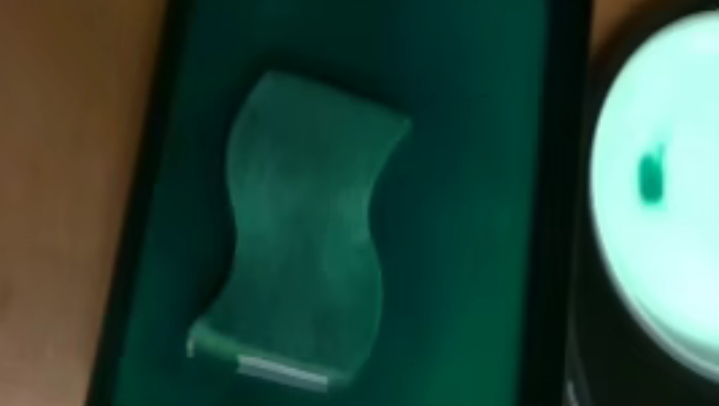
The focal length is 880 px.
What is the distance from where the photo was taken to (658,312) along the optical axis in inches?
16.33

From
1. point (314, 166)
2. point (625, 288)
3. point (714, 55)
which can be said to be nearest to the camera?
point (314, 166)

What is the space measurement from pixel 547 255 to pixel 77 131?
8.34 inches

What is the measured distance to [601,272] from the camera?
41.4cm

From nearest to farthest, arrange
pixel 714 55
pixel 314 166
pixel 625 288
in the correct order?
pixel 314 166 → pixel 625 288 → pixel 714 55

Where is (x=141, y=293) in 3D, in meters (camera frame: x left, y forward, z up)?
(0.087, 0.372, -0.036)

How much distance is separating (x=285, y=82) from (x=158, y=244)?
85 millimetres

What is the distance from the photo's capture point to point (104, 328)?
35.2 cm

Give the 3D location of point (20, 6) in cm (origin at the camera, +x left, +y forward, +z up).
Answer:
(14.1, 38.4, 8.3)

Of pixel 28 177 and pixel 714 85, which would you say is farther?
pixel 714 85

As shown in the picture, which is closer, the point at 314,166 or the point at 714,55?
the point at 314,166

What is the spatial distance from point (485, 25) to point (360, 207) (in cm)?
11.8

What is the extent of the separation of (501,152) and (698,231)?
11.0cm

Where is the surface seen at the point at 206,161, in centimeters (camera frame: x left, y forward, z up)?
(6.4, 38.6, 1.8)

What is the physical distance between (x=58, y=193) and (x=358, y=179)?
122mm

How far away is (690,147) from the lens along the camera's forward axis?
432 mm

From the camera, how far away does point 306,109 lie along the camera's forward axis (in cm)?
36.9

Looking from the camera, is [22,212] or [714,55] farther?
[714,55]

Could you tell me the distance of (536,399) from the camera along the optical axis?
1.278 feet

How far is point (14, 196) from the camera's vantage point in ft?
1.223

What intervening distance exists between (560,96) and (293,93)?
132 mm

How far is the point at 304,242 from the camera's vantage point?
364mm

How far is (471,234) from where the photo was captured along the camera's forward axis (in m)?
0.408
